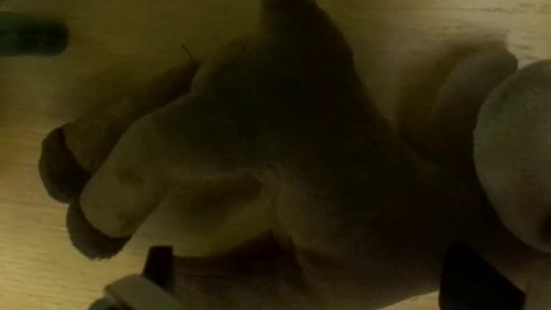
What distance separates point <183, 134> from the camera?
Point <183, 134> sits about 16.1 cm away.
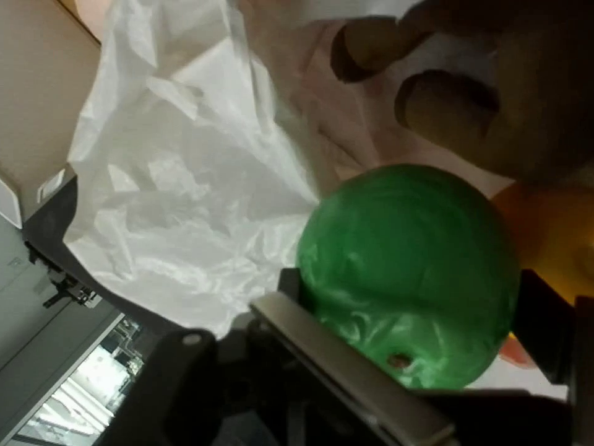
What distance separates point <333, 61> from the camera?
Point <333, 61> sits about 22.3 cm away.
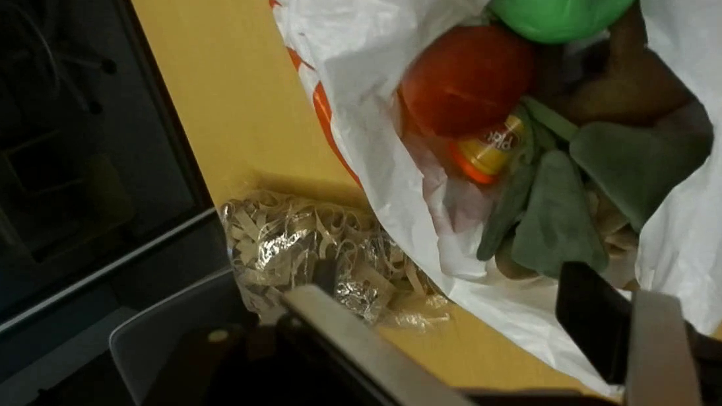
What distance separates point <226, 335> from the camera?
Point <226, 335> sits about 10.5 cm away.
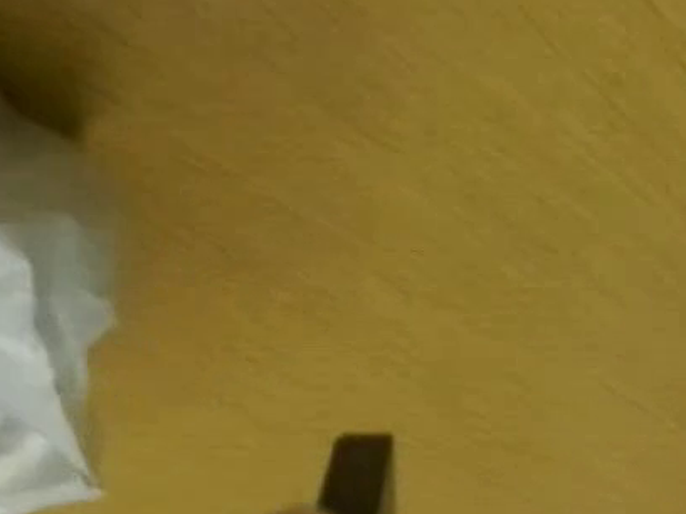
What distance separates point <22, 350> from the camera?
Point <22, 350> sits about 26.2 cm away.
